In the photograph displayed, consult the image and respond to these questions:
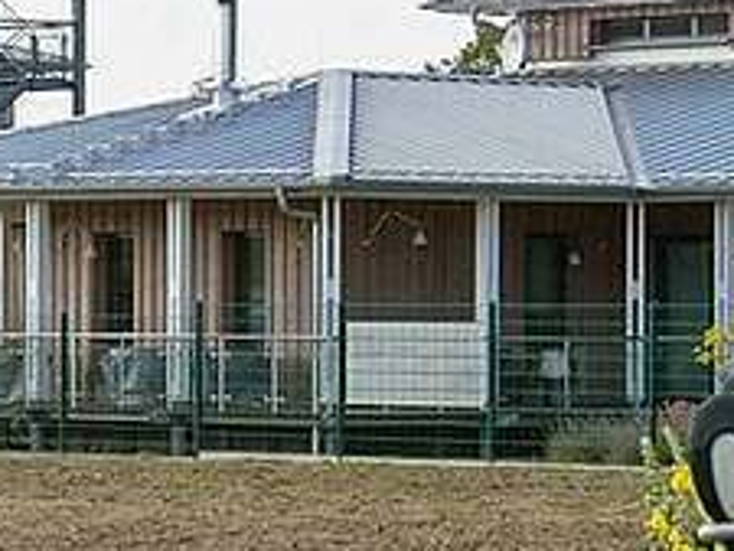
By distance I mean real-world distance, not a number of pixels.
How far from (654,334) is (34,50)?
27682 mm

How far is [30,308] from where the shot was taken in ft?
138

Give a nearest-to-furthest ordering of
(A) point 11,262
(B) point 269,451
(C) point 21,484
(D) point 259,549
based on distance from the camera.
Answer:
(D) point 259,549, (C) point 21,484, (B) point 269,451, (A) point 11,262

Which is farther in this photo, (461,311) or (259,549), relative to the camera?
(461,311)

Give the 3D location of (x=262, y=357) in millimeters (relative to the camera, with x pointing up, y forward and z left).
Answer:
(-747, 37519, 956)

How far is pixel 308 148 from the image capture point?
133ft

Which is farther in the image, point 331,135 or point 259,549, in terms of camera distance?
point 331,135

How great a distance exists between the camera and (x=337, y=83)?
142 feet

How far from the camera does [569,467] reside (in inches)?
1315

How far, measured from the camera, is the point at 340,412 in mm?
36209

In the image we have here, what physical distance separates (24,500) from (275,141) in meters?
13.3

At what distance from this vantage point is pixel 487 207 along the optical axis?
40.3 metres

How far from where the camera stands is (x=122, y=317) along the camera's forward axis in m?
43.0

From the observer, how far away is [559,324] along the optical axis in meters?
38.6

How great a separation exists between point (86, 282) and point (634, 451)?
1061 cm

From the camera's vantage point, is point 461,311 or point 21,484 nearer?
point 21,484

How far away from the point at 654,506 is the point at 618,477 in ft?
65.4

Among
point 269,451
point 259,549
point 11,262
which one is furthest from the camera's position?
point 11,262

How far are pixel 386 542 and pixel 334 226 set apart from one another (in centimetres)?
1803

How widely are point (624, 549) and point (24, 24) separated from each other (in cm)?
4269

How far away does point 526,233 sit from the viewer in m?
43.0

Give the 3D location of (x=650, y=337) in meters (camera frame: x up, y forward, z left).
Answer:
(-0.53, 35.30, -2.44)

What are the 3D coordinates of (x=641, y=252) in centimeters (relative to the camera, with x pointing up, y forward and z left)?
(23, 4200, -281)
